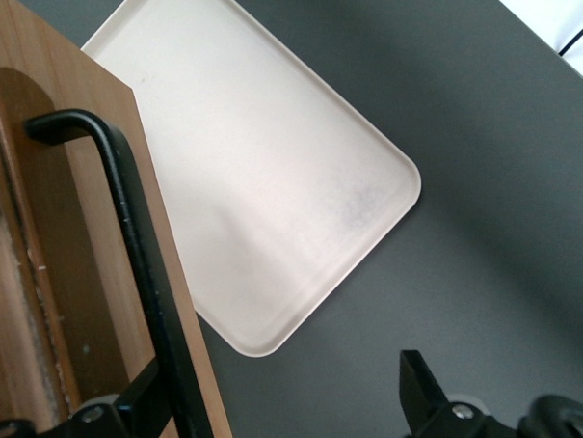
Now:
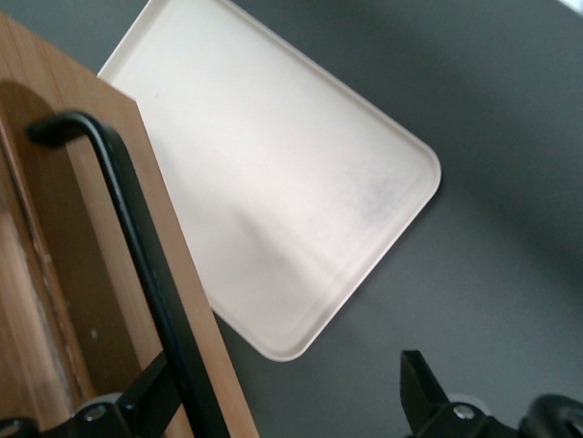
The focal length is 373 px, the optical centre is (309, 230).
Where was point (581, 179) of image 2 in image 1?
[544, 203]
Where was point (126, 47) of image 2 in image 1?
[113, 26]
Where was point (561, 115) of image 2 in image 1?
[532, 142]
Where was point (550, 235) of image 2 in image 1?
[514, 252]
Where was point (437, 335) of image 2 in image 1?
[405, 339]
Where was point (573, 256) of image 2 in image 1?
[532, 272]
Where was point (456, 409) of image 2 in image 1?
on the gripper
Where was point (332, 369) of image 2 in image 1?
[304, 368]
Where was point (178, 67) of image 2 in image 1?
[168, 53]
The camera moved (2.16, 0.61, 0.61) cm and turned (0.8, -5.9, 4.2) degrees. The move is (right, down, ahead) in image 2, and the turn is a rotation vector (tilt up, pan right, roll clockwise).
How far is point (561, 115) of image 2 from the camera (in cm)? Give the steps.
Same point in image 1: (532, 142)
Lens distortion: small
With the camera's turn undone = (532, 142) rotated by (-0.8, 5.9, -4.2) degrees = (579, 123)
Parallax in x = 579 − 561 = 18 px
Pixels from centre = 579 − 309 = 270 px
Depth = (focal length × move right − pixels from centre × move ahead) ÷ parallax = (373 × 2.16 − 270 × 0.61) ÷ 18 = (805.68 − 164.7) ÷ 18 = 640.98 ÷ 18 = 35.6 cm
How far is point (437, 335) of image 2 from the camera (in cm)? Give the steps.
Same point in image 1: (405, 339)
Lens distortion: small
With the camera's turn undone = (405, 339) rotated by (-0.8, 5.9, -4.2) degrees = (456, 339)
Parallax in x = 456 − 437 = 19 px
Pixels from centre = 456 − 309 = 147 px
Depth = (focal length × move right − pixels from centre × move ahead) ÷ parallax = (373 × 2.16 − 147 × 0.61) ÷ 19 = (805.68 − 89.67) ÷ 19 = 716.01 ÷ 19 = 37.7 cm
